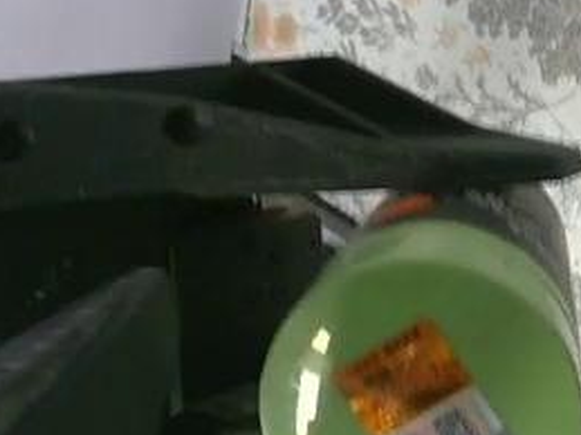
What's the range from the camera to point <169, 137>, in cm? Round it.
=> 19 cm
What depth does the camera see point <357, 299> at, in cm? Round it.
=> 15 cm
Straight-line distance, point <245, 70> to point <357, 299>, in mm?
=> 99 mm
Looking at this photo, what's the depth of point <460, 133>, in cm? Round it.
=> 21 cm
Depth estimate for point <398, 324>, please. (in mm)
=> 144 mm
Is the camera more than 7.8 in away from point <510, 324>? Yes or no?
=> no
